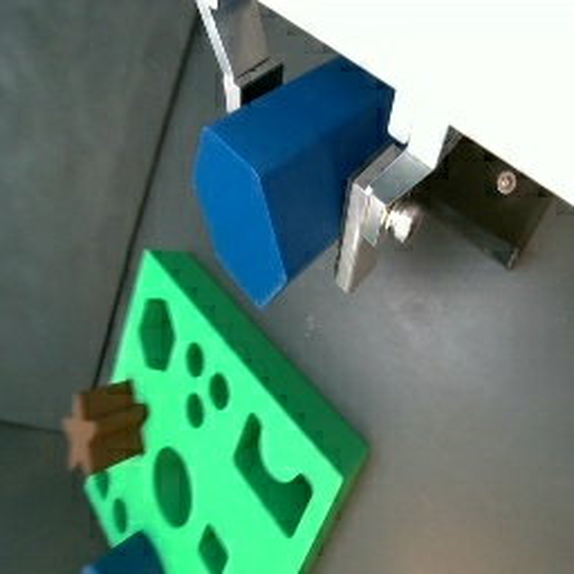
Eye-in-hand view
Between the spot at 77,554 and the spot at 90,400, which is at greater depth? The spot at 77,554.
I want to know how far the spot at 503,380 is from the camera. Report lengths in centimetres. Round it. 21 cm.
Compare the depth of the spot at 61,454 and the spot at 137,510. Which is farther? The spot at 61,454.
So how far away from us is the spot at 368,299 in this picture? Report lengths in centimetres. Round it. 26 cm.
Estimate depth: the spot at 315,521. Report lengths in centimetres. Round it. 23 cm.
